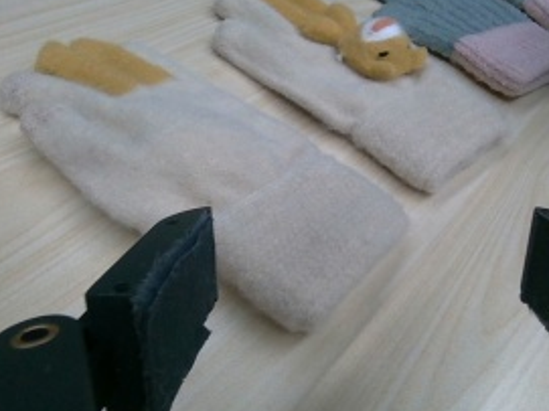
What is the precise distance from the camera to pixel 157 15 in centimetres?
28.8

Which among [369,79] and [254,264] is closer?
[254,264]

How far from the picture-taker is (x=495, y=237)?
0.186 m

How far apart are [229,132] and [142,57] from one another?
0.309 ft

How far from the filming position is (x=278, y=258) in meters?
0.153

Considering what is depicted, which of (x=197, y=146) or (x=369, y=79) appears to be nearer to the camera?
(x=197, y=146)

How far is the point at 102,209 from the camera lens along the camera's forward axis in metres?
0.185

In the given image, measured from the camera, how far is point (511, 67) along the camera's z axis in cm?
24.2

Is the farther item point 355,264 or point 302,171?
point 302,171

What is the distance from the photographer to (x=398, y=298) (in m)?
0.167

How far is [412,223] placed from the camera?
191 millimetres

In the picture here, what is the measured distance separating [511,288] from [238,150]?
127 millimetres

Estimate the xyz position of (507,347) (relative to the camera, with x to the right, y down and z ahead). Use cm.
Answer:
(8.7, 5.4, 15.5)

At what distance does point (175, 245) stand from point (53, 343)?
2.5 cm

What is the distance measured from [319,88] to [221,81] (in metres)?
0.054

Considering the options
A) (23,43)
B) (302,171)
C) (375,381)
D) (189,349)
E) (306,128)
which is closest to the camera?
(189,349)

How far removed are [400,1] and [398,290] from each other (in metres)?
0.233

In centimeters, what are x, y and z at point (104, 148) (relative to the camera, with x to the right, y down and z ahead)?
(-7.0, -2.4, 19.4)

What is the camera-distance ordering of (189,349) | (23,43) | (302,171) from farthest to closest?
1. (23,43)
2. (302,171)
3. (189,349)

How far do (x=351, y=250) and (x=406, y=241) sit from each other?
0.125ft

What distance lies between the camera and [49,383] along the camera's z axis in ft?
0.190

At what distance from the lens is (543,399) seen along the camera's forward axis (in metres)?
0.143

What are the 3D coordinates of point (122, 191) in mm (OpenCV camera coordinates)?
(-60, -6, 186)
